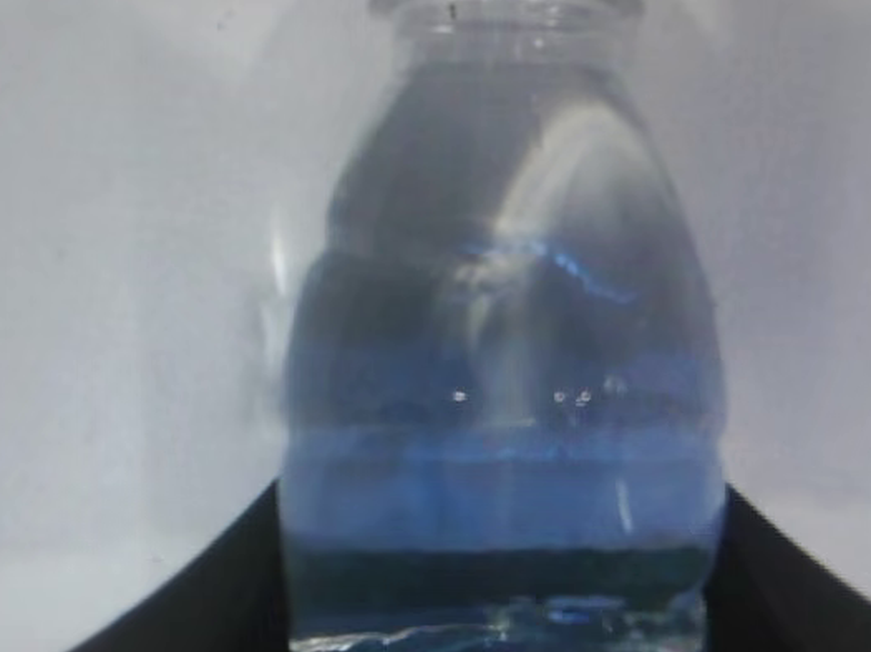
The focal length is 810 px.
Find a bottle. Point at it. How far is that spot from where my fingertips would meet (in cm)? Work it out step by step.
Where the fingertips would meet: at (498, 521), depth ≈ 12.0 cm
Bottle: at (510, 581), depth ≈ 8.4 cm
Ahead = object depth − fingertip depth = 8.4 − 12.0 = -3.6 cm
Right of the fingertips ≈ 0.1 cm
Down from the fingertips ≈ -0.3 cm
Total distance = √(ahead² + right² + down²) = √((-3.6)² + 0.1² + (-0.3)²) = 3.6 cm
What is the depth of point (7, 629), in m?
0.135
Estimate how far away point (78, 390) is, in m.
0.129
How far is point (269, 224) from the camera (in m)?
0.127
